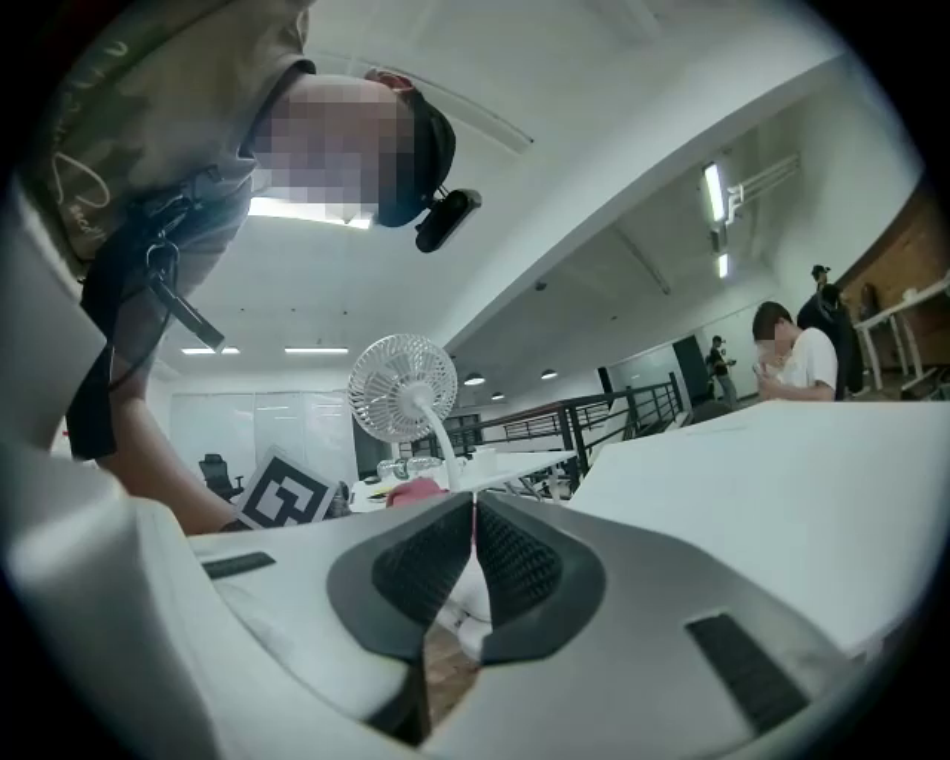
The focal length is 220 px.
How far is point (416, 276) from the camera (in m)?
3.50
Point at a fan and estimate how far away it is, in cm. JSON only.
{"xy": [404, 383], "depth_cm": 26.4}
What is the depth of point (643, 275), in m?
3.79
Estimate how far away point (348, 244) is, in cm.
259.6
